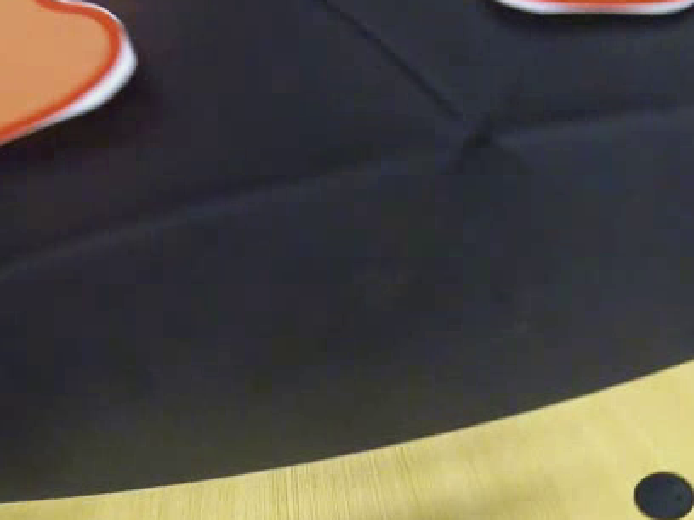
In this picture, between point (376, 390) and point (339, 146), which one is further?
point (376, 390)

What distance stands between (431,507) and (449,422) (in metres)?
0.084

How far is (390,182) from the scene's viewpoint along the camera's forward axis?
27.0 centimetres

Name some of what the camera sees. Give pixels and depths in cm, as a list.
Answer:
- table [575,512]: 35.1 cm

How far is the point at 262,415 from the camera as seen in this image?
1.253 feet

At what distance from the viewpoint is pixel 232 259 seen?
11.08 inches

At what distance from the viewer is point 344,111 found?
241mm

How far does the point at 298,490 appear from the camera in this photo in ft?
1.390

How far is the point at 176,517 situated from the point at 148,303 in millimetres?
259

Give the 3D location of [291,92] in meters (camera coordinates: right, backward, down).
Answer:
(-0.021, -0.231, -0.084)

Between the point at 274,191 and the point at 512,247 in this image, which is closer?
the point at 274,191

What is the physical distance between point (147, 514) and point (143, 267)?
0.979 ft

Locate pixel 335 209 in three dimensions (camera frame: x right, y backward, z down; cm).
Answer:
(-0.5, -27.4, -2.9)

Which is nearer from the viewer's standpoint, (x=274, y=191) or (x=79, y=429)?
(x=274, y=191)

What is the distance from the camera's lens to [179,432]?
14.98 inches

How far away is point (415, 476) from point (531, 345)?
0.157 m

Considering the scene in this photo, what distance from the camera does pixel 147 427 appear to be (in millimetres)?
368

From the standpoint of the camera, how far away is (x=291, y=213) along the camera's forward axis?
0.271 m
